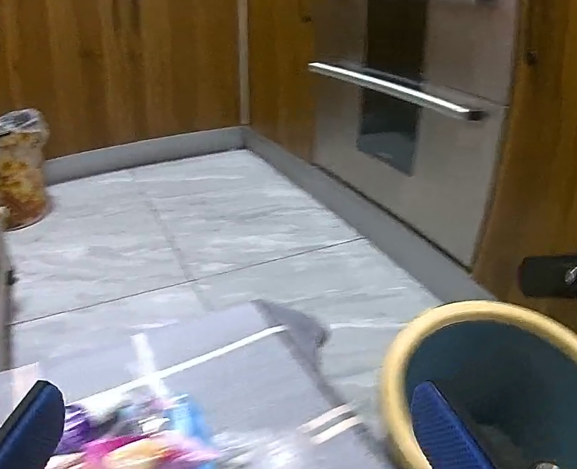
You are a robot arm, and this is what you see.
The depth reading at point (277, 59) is 127 centimetres.
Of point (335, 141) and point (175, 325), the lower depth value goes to point (175, 325).
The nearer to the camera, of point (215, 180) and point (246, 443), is point (246, 443).
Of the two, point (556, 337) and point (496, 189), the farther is point (496, 189).
